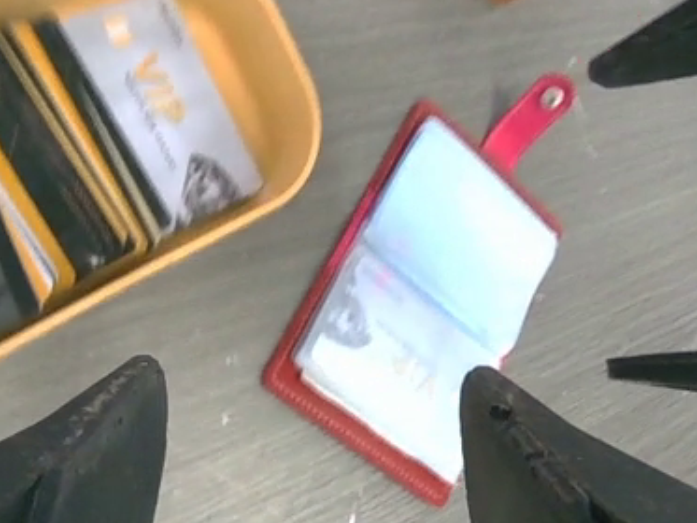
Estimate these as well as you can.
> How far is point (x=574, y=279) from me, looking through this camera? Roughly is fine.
17in
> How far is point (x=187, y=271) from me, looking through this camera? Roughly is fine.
12in
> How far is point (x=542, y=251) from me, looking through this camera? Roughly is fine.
16in
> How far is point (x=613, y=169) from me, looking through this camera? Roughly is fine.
18in
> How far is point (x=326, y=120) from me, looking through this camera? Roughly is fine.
14in
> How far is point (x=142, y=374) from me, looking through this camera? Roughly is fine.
5in
